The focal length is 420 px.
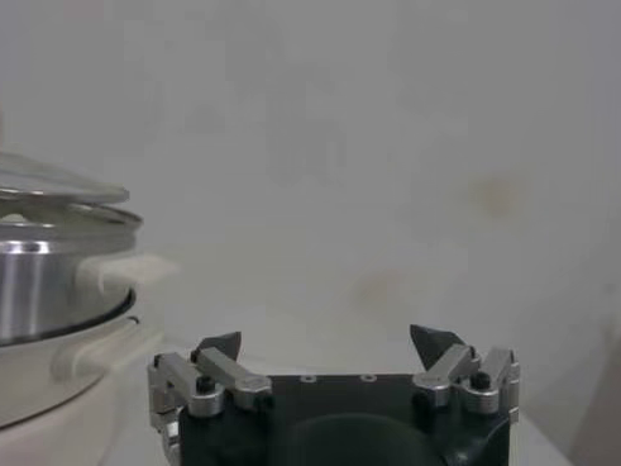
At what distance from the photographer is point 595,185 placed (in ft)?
2.041

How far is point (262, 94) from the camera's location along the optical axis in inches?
25.37

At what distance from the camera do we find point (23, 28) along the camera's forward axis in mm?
662

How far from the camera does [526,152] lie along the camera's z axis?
62.5 centimetres

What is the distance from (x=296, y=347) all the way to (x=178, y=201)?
298 mm

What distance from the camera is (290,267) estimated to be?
2.150 feet

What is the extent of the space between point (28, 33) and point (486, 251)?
2.619 ft

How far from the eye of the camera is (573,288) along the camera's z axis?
63.2 centimetres

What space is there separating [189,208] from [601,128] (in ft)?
2.093

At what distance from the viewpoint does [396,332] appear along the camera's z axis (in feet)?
2.138

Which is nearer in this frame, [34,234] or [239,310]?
[34,234]

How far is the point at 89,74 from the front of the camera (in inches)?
26.08

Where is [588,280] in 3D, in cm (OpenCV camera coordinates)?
(42.5, 7.2, 63.0)

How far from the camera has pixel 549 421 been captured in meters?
0.647

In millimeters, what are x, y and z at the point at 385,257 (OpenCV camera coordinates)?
(115, 38, 646)

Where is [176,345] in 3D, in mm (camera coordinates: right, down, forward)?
(-211, 176, 650)

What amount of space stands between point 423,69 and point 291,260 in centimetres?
35.1

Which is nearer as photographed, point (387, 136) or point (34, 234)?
point (34, 234)

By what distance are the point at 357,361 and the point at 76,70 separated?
25.36 inches

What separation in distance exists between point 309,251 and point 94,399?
39.0 centimetres
